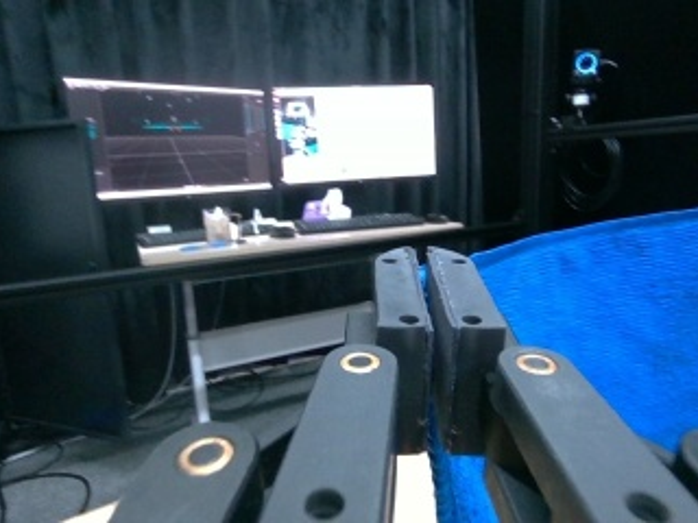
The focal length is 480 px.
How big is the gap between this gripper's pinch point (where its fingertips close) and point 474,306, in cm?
2.9

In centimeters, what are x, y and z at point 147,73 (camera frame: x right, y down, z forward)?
(-78.1, -73.4, 187.5)

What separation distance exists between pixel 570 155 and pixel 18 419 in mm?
2121

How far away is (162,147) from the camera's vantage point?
1.536 metres

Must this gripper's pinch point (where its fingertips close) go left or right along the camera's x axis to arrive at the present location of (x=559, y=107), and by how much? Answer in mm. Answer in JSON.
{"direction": "right", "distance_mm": 663}

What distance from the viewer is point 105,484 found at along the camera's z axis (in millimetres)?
1500

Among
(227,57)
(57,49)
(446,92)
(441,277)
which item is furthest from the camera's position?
(446,92)

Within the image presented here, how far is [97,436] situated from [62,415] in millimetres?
161

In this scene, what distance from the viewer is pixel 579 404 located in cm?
6.0

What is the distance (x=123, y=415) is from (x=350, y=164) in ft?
3.817

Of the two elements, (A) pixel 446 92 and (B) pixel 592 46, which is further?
(A) pixel 446 92

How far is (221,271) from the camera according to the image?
1.181 metres

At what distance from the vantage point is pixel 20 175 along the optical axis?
1.503 metres

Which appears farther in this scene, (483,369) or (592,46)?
(592,46)

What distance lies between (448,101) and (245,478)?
258.3cm

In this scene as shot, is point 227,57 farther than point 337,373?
Yes

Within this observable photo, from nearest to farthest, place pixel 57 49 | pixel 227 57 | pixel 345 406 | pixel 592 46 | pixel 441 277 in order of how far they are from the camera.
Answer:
pixel 345 406, pixel 441 277, pixel 592 46, pixel 57 49, pixel 227 57

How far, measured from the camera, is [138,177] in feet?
4.937

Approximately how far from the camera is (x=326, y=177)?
1.815 metres

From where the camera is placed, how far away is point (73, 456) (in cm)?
165.3

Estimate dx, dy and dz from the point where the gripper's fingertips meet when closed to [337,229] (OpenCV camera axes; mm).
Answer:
(-52, -111, 1443)

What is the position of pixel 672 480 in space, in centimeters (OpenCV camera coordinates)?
(3.3, 2.3, 4.7)

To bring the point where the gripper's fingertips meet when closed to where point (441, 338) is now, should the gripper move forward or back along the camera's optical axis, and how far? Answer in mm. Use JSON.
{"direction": "back", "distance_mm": 28}

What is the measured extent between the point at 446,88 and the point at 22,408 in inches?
89.24

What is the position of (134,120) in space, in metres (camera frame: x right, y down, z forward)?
(-0.656, -0.431, 1.481)

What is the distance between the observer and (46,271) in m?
1.533

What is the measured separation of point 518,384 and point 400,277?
4.2 cm
